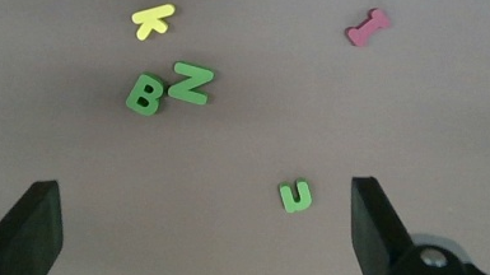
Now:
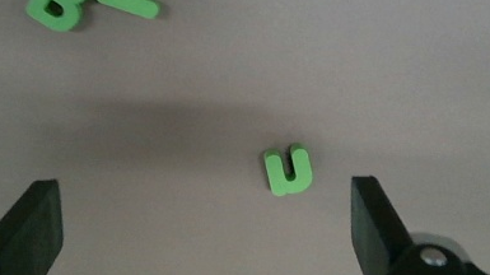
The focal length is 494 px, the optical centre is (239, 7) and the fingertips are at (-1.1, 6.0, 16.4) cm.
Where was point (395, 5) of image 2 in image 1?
[358, 86]
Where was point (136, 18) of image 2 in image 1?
[193, 104]
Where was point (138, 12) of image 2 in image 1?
[194, 101]
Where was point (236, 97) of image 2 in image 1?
[258, 149]
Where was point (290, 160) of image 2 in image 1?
[296, 189]
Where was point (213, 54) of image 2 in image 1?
[243, 123]
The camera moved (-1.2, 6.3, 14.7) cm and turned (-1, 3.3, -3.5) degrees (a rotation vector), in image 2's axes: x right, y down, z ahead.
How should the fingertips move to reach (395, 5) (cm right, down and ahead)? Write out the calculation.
Match in image 1: (358, 86)
Lens distortion: small
With the camera's turn undone = (358, 86) rotated by (1, -3.3, 3.5) degrees = (323, 82)
Disparity in y = 82 - 5 = 77 px
Pixels from centre = 82 - 7 = 75 px
Depth = (focal length * move down - pixels from centre * move ahead) / disparity = (494 * 6.3 - 75 * 14.7) / 77 = (3112.2 - 1102.5) / 77 = 2009.7 / 77 = 26.1 cm
Right of the camera = (x - centre x) * depth / focal length = (395 - 239) * 26.1 / 494 = 8.2 cm
Down from the camera = (y - centre y) * depth / focal length = (5 - 7) * 26.1 / 494 = -0.1 cm
Offset = (right, down, depth) - fingertips = (8.2, -0.1, 26.1) - (-1.1, 6.0, 16.4) = (9.3, -6.1, 9.7) cm
Between the fingers? no
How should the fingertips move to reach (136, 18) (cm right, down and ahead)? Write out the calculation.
Match in image 1: (193, 104)
Lens distortion: small
With the camera's turn undone = (193, 104) rotated by (1, -3.3, 3.5) degrees = (159, 92)
Disparity in y = 92 - 18 = 74 px
Pixels from centre = 92 - 7 = 85 px
Depth = (focal length * move down - pixels from centre * move ahead) / disparity = (494 * 6.3 - 85 * 14.7) / 74 = (3112.2 - 1249.5) / 74 = 1862.7 / 74 = 25.2 cm
Right of the camera = (x - centre x) * depth / focal length = (136 - 239) * 25.2 / 494 = -5.3 cm
Down from the camera = (y - centre y) * depth / focal length = (18 - 7) * 25.2 / 494 = 0.6 cm
Offset = (right, down, depth) - fingertips = (-5.3, 0.6, 25.2) - (-1.1, 6.0, 16.4) = (-4.2, -5.4, 8.8) cm
Between the fingers? no
